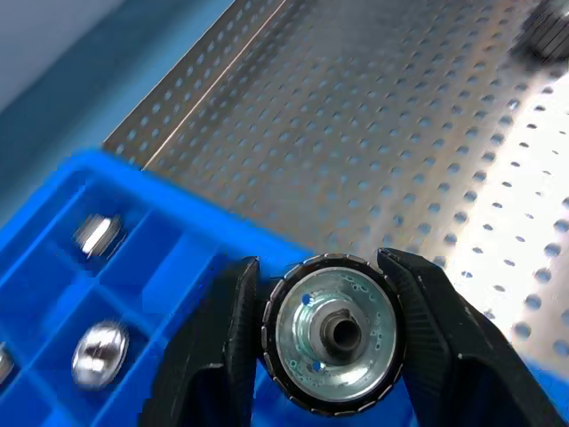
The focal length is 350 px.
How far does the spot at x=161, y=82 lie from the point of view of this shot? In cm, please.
The distance between the lens and the spot at x=161, y=82 is 31.3 cm.

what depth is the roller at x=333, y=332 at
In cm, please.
In camera coordinates, the roller at x=333, y=332 has a depth of 8.2 cm.

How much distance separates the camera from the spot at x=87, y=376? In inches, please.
The spot at x=87, y=376 is at a depth of 6.7 in.

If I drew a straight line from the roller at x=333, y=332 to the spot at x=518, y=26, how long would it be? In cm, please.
The distance from the roller at x=333, y=332 to the spot at x=518, y=26 is 28.0 cm.

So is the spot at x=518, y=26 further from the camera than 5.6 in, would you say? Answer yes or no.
yes

